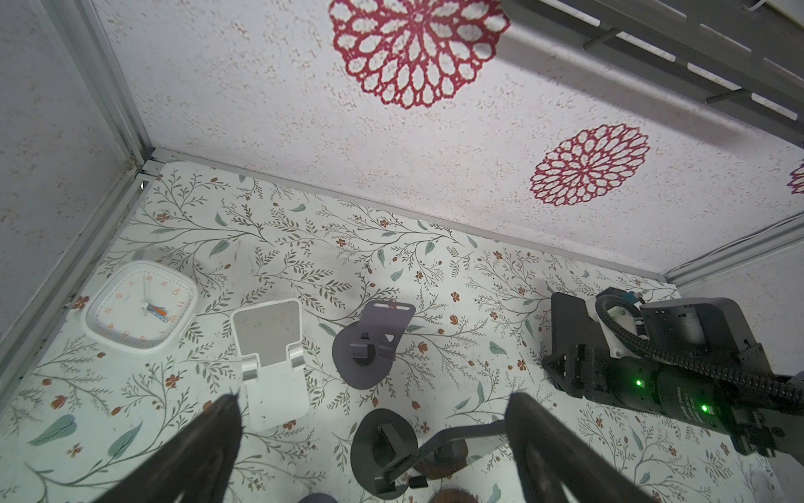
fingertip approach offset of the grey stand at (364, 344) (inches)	7
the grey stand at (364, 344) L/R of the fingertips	left
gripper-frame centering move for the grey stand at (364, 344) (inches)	left 1, then down 6
